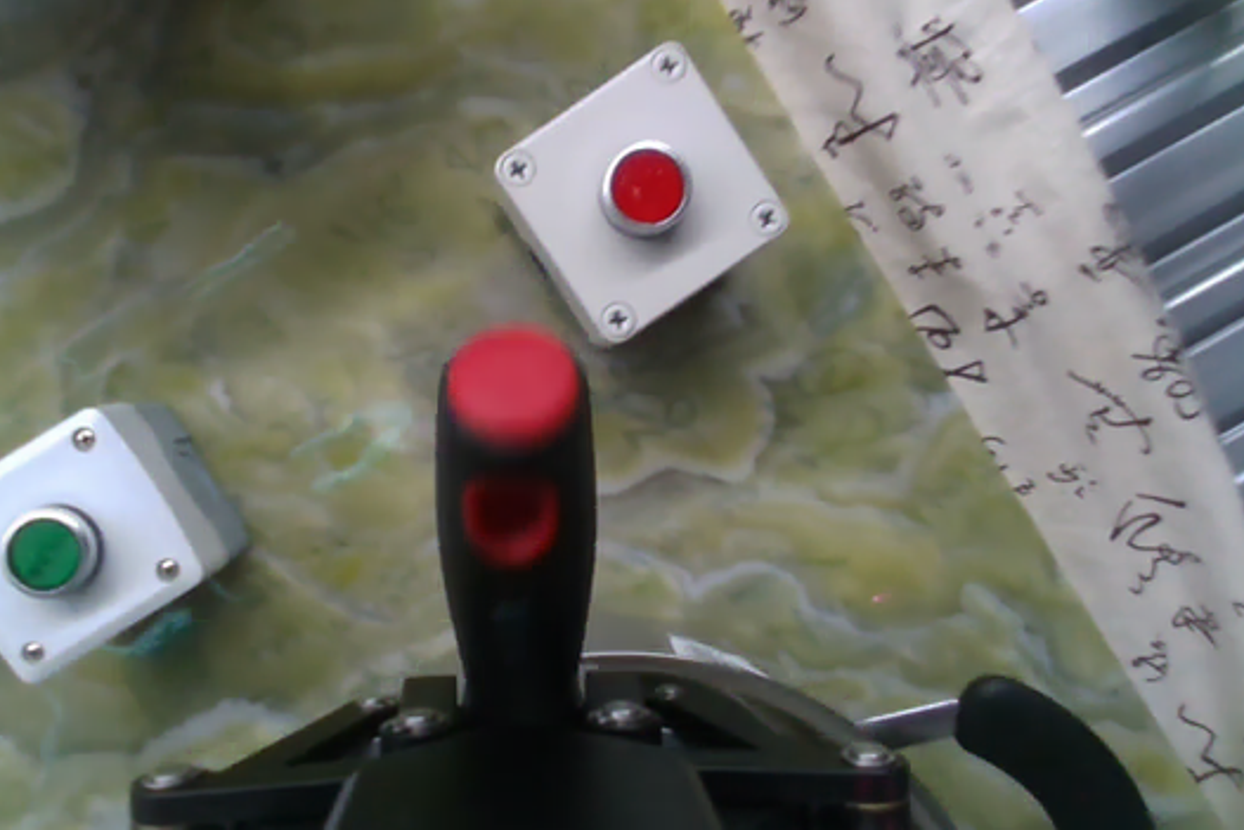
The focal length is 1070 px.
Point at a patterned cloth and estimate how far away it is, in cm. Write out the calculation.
Location: (1006, 287)
Edge pixels: (972, 420), (1163, 312)
Size in pixels = √((1163 − 972)² + (420 − 312)²) = 219 px
Physical size ≈ 8.5 cm
Distance from the camera = focal length × physical size ÷ size in pixels = 1070 × 8.5 ÷ 219 = 41.5 cm
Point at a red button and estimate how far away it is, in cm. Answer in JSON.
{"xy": [644, 192], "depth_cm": 34.1}
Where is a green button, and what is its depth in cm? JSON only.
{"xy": [74, 547], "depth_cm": 34.8}
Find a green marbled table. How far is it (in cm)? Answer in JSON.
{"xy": [320, 261], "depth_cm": 43.0}
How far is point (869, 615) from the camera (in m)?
0.444
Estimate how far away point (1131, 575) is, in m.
0.444
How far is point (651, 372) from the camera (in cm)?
43.7
